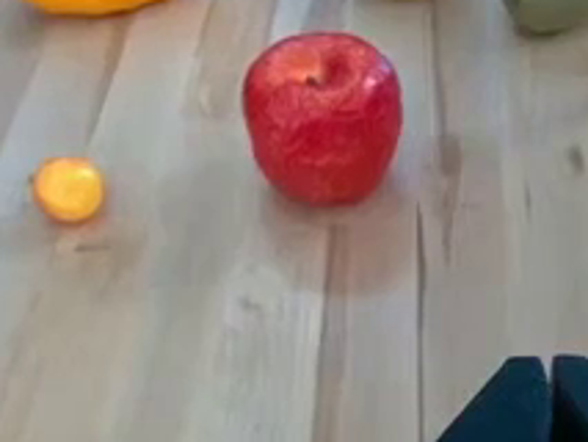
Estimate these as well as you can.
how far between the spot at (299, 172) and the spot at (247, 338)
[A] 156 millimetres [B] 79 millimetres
[B] 79 millimetres
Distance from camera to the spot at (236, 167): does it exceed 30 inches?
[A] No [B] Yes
[A] No
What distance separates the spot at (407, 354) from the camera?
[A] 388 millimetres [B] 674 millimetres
[A] 388 millimetres
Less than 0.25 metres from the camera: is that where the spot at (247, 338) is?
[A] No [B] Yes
[A] No
